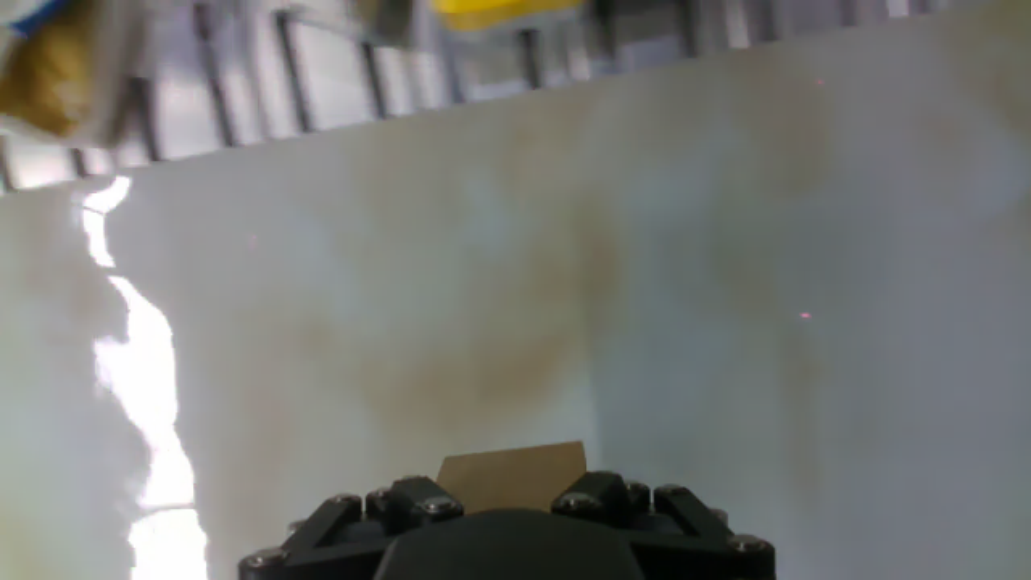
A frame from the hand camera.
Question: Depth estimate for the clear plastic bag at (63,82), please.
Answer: 34.4 centimeters

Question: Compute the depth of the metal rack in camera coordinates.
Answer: 36.9 centimeters

